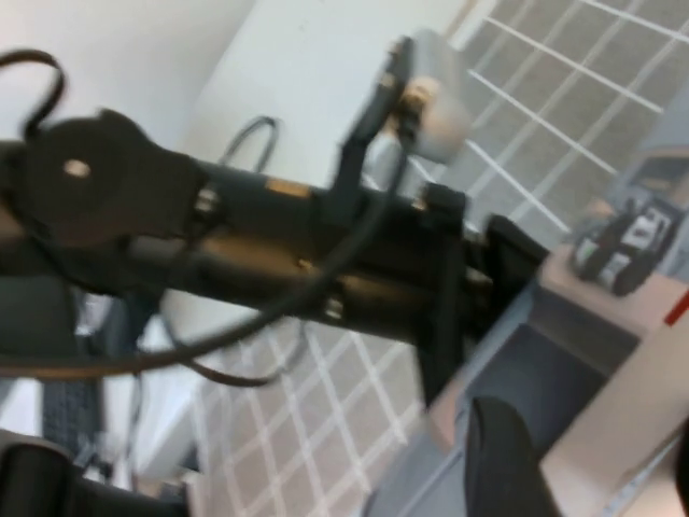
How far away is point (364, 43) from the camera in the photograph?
650mm

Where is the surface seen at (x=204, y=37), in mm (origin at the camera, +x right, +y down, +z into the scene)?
(-217, -370, 1032)

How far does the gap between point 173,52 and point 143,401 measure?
0.569 meters

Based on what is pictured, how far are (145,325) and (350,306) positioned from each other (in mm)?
644

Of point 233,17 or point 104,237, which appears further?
point 233,17

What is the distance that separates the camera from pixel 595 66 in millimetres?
382

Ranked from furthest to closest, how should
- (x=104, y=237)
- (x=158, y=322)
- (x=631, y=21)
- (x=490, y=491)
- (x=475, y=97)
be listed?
(x=158, y=322), (x=475, y=97), (x=631, y=21), (x=104, y=237), (x=490, y=491)

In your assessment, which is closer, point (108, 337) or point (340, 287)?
point (340, 287)

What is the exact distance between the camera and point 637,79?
353 millimetres

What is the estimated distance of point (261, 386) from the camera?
544 millimetres

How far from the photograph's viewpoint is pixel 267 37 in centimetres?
91.2

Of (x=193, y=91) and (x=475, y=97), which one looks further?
(x=193, y=91)

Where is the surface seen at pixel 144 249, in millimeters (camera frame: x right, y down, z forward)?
(-73, -9, 241)

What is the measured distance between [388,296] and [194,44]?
910 mm

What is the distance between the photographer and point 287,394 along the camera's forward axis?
512mm

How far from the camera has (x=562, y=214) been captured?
1.180 ft

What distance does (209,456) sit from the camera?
0.576 meters

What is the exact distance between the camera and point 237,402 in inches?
22.60

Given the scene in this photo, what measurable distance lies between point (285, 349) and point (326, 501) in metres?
0.148

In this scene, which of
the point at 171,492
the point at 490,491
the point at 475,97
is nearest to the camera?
the point at 490,491

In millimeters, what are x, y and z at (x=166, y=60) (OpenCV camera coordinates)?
(-277, -334, 1037)

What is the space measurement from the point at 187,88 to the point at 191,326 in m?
0.502

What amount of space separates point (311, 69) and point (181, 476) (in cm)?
46.8
